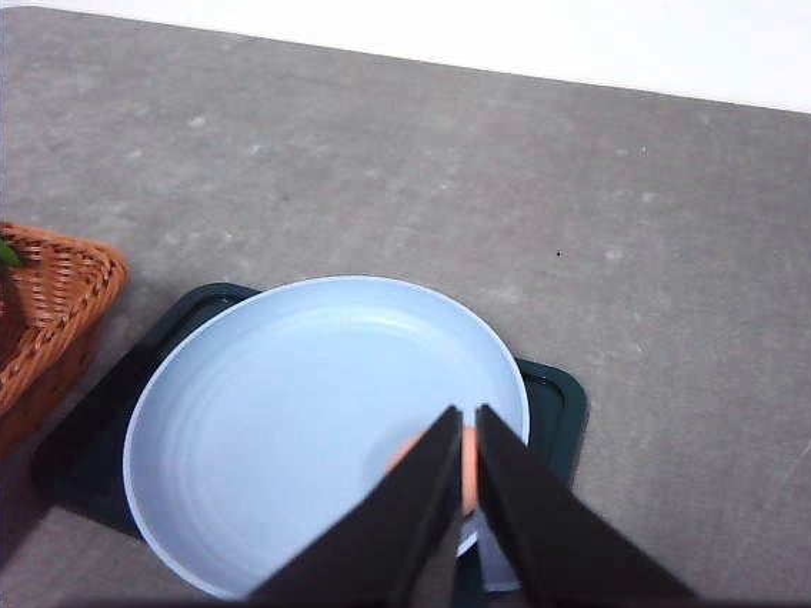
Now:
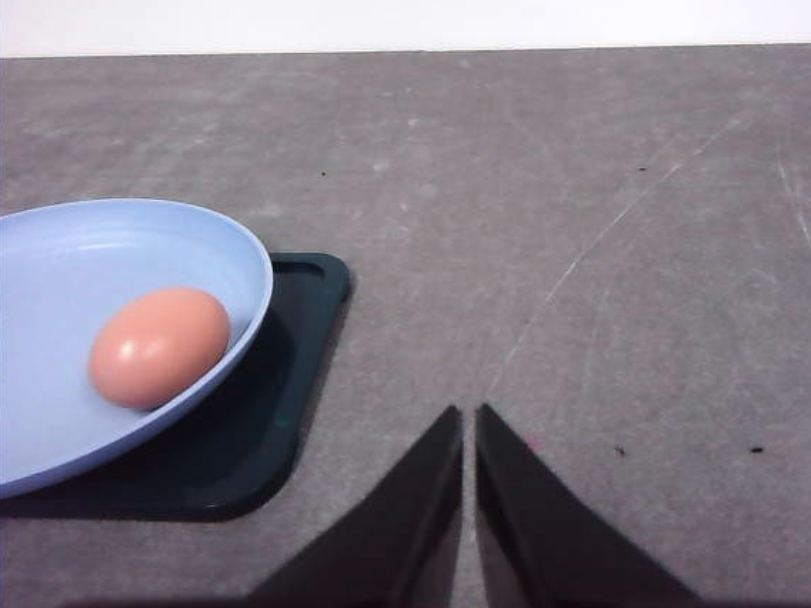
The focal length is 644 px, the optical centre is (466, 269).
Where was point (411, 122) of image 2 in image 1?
[647, 197]
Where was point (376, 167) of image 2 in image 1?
[609, 256]
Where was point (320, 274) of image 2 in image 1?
[561, 398]
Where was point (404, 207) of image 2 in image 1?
[637, 318]
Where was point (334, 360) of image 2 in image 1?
hidden
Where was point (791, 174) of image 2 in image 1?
out of view
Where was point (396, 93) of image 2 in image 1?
[631, 152]
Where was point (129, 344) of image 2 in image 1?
hidden
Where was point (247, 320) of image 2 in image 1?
hidden
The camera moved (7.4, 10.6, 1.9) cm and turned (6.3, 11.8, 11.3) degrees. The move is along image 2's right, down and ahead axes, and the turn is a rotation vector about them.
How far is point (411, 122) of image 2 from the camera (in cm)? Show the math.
Same point in image 1: (647, 197)
Lens distortion: small
Without the rotation = (647, 197) rotated by (-6.3, -11.8, -11.3) degrees = (500, 249)
Shift in y = 249 − 122 = 127 px
Pixels from centre = 249 − 269 = -20 px
Depth = (focal length × move down − pixels from centre × move ahead) ÷ shift = (644 × 10.6 − (-20) × 1.9) ÷ 127 = (6826.4 − (-38)) ÷ 127 = 6864.4 ÷ 127 = 54.1 cm
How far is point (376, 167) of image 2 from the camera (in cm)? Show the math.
Same point in image 1: (609, 256)
Lens distortion: small
Without the rotation = (609, 256) rotated by (-6.3, -11.8, -11.3) degrees = (477, 312)
Shift in y = 312 − 167 = 145 px
Pixels from centre = 312 − 269 = 43 px
Depth = (focal length × move down − pixels from centre × move ahead) ÷ shift = (644 × 10.6 − 43 × 1.9) ÷ 145 = (6826.4 − 81.7) ÷ 145 = 6744.7 ÷ 145 = 46.5 cm
